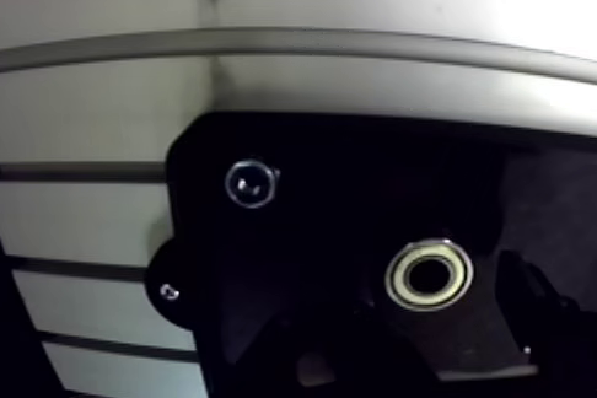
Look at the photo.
direct distance the little round knob at (251, 182)–the shiny bearing at (430, 275): 77 millimeters.
camera-to-shiny bearing distance: 181 millimeters.
the little round knob width estimate: 18 millimeters.
